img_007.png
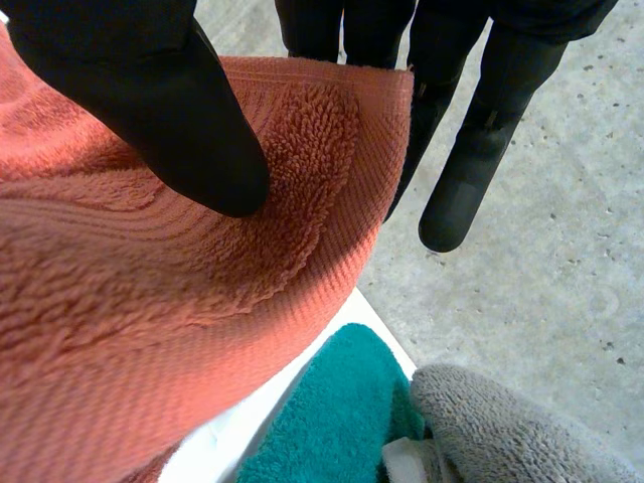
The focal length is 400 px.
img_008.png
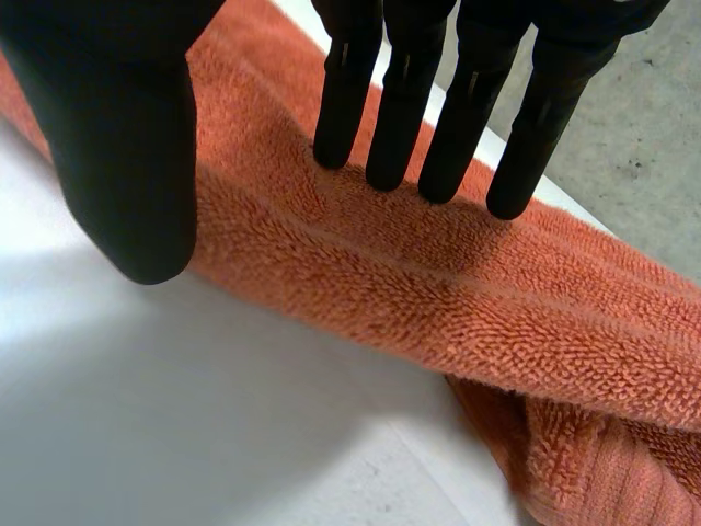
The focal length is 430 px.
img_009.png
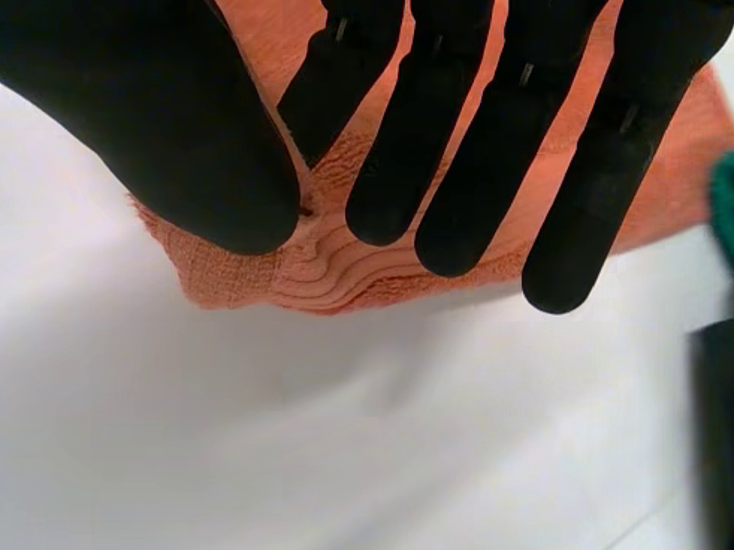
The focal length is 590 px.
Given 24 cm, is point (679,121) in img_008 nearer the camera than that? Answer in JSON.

{"value": false}

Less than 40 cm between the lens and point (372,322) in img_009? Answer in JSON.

{"value": true}

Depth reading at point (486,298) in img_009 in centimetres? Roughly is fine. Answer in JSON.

{"value_cm": 26}

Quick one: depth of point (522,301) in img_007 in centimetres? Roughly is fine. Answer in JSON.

{"value_cm": 49}

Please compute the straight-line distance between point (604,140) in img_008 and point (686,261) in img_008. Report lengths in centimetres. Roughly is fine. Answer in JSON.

{"value_cm": 18}

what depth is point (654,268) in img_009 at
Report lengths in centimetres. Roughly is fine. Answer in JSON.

{"value_cm": 30}

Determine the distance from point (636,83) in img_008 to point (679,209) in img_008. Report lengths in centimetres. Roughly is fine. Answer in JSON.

{"value_cm": 16}

